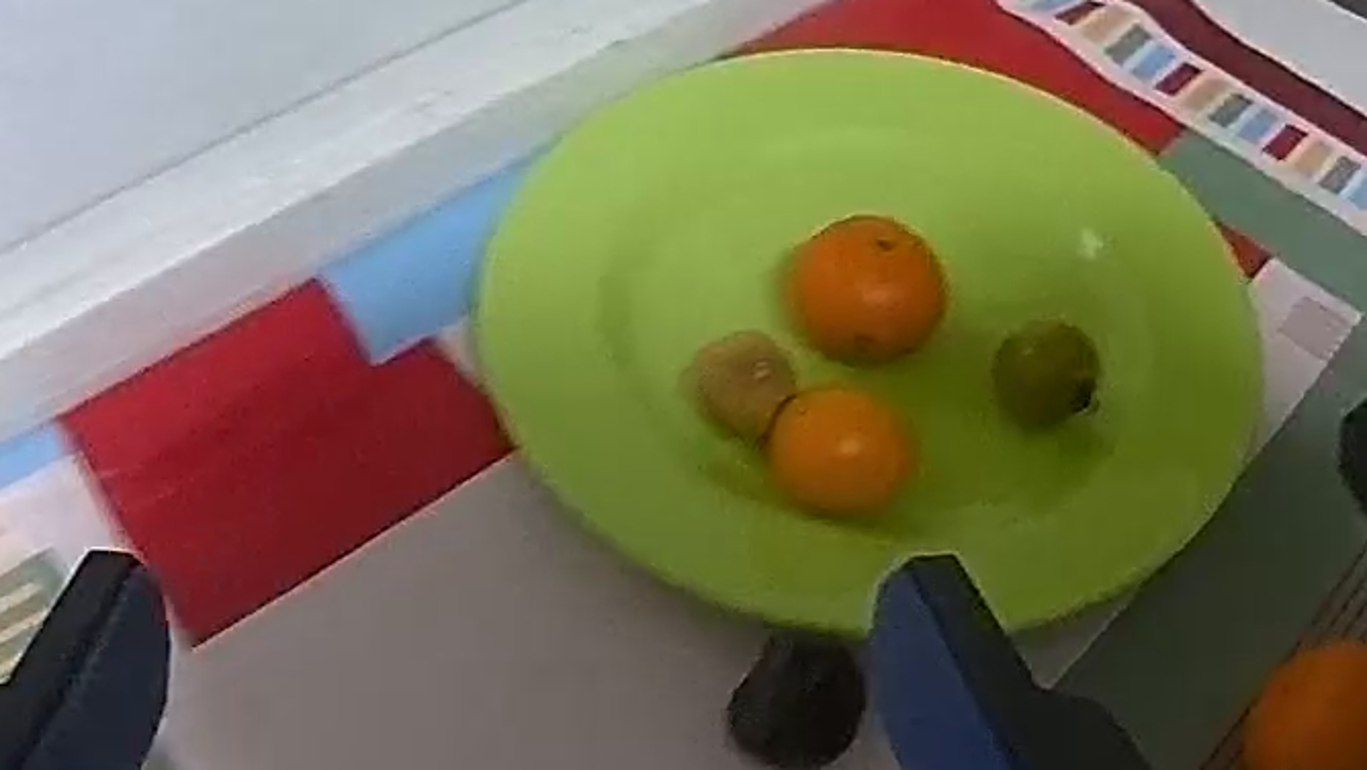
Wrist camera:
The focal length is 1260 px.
Would someone be mistaken to describe the big orange at (x=858, y=287) as bigger than the green plate at (x=653, y=232)?
[1] yes
[2] no
Answer: [1] yes
To describe the big orange at (x=858, y=287) compared to the green plate at (x=653, y=232) in real life, which word is accurate, bigger or smaller?
[1] bigger
[2] smaller
Answer: [2] smaller
